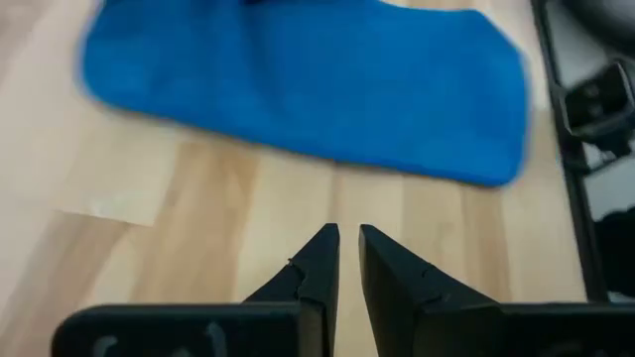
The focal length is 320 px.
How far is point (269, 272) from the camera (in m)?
0.16
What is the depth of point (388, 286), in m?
0.07
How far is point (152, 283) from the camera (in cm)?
14.7
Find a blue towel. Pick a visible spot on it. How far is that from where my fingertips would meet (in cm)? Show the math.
Where the fingertips would meet: pixel (350, 237), depth ≈ 11.0 cm
Blue towel: pixel (369, 82), depth ≈ 22.2 cm
Ahead = object depth - fingertip depth = 22.2 - 11.0 = 11.2 cm
Right of the fingertips ≈ 2.4 cm
Down from the fingertips ≈ -8.7 cm
Straight-line distance = √(ahead² + right² + down²) = √(11.2² + 2.4² + (-8.7)²) = 14.4 cm
